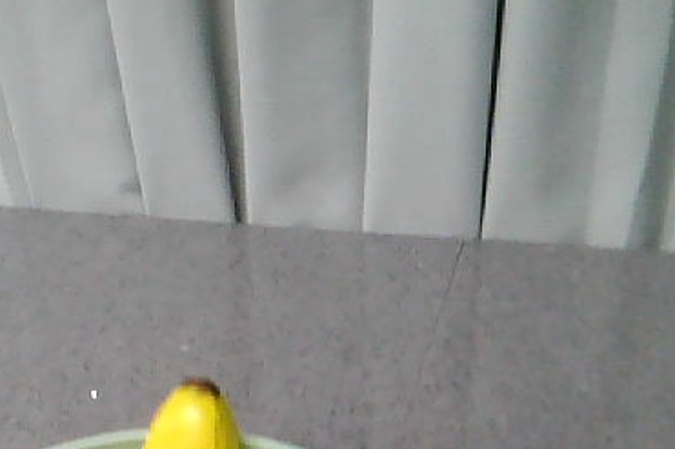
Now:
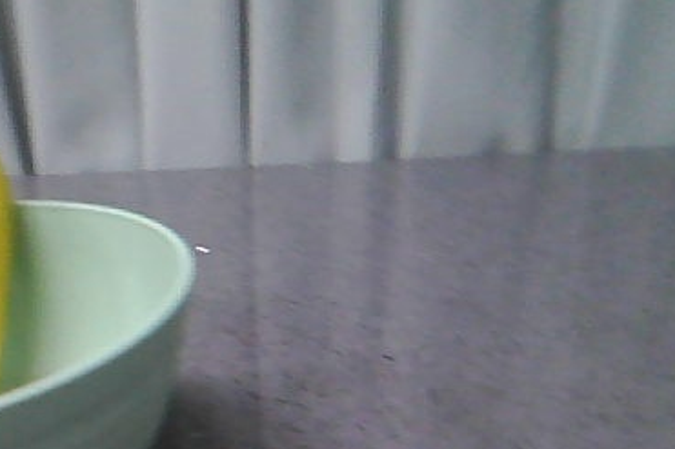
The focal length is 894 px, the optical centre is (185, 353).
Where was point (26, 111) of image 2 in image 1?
[241, 159]
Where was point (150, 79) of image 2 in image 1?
[379, 139]
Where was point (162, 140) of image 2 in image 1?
[385, 202]
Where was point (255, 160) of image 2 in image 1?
[488, 234]
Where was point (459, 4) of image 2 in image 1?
out of view
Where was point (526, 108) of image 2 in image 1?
out of view
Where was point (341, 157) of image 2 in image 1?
[591, 240]
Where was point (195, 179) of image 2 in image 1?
[417, 252]
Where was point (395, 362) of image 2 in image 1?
out of view
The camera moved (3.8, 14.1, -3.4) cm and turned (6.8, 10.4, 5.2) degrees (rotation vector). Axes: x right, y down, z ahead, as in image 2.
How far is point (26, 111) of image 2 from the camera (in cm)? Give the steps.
In image 1: (241, 159)
Lens distortion: small
Without the rotation = (241, 159) rotated by (-6.8, -10.4, -5.2) degrees = (66, 270)
Shift in y = 270 − 111 = 159 px
Pixels from centre = 270 − 353 = -83 px
Depth = (focal length × move down − pixels from centre × move ahead) / shift = (894 × 14.1 − (-83) × (-3.4)) / 159 = (12605.4 − 282.2) / 159 = 12323.2 / 159 = 77.5 cm
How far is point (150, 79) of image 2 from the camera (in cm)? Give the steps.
In image 1: (379, 139)
Lens distortion: small
Without the rotation = (379, 139) rotated by (-6.8, -10.4, -5.2) degrees = (197, 243)
Shift in y = 243 − 79 = 164 px
Pixels from centre = 243 − 353 = -110 px
Depth = (focal length × move down − pixels from centre × move ahead) / shift = (894 × 14.1 − (-110) × (-3.4)) / 164 = (12605.4 − 374) / 164 = 12231.4 / 164 = 74.6 cm
